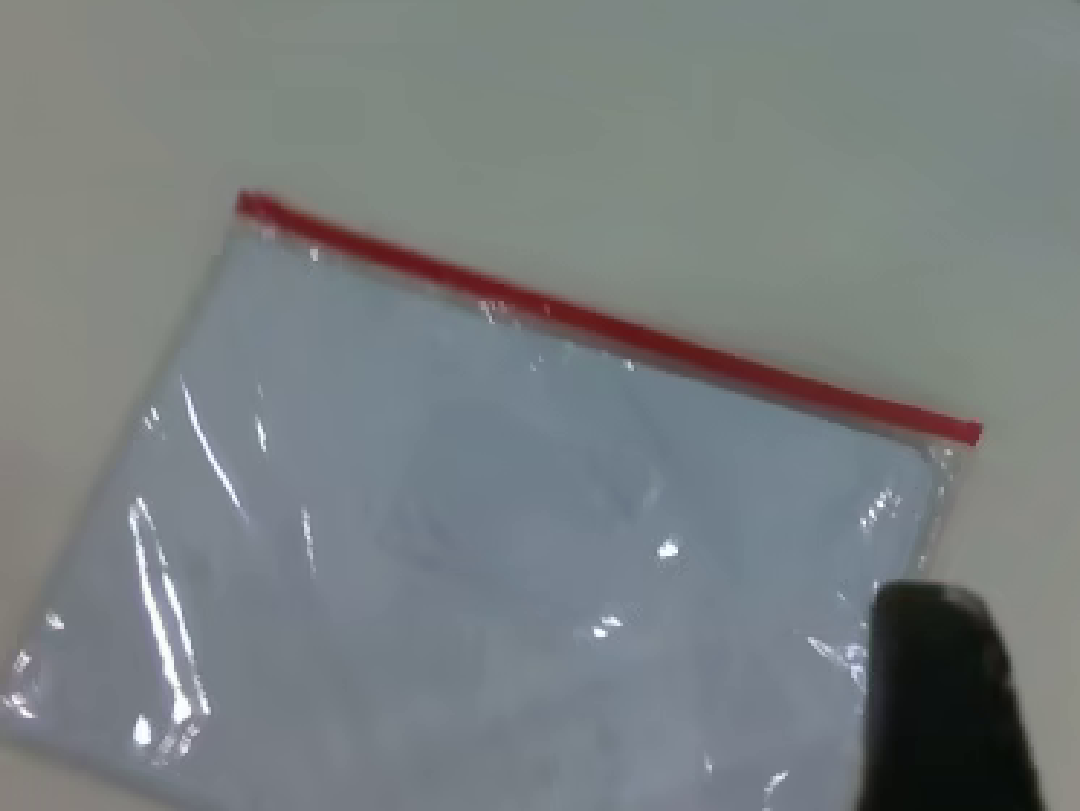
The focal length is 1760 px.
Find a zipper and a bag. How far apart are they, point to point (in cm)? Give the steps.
Zipper: pixel (600, 325), depth ≈ 71.5 cm
Bag: pixel (470, 589), depth ≈ 66.8 cm
Difference in the image plane ≈ 10.9 cm
Depth difference = 71.5 − 66.8 = 4.7 cm
Total distance = √(difference in the image plane² + depth difference²) = √(10.9² + 4.7²) = 11.9 cm
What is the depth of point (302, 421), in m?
0.701
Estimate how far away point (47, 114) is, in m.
0.763
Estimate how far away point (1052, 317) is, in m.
0.712
